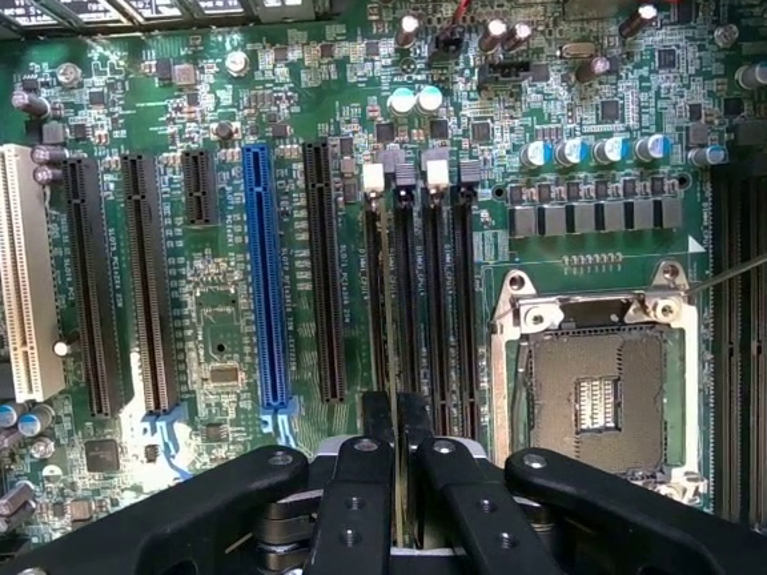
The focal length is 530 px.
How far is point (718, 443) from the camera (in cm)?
19.5
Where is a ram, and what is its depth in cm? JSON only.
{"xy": [393, 349], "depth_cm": 18.2}
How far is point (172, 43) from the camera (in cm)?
18.1
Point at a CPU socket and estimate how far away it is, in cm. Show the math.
Position in the image: (599, 395)
Edges: (492, 386), (698, 380)
Apparent size = √((698 - 492)² + (386 - 380)²) = 206 px
Real size ≈ 7.7 cm
Depth = focal length · real size / apparent size = 530 · 7.7 / 206 = 19.8 cm
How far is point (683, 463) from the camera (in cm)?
19.4
